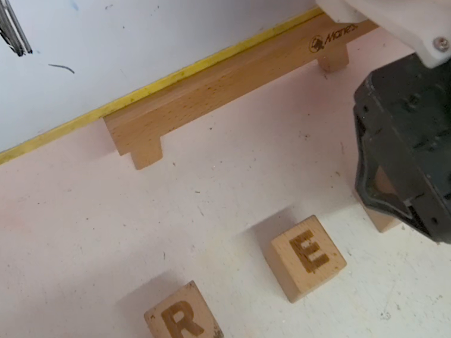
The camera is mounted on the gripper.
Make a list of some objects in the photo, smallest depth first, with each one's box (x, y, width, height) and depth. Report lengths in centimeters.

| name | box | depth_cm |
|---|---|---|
| wooden letter block | [265, 215, 81, 87] | 20.6 |
| wooden board stand | [104, 15, 272, 155] | 21.6 |

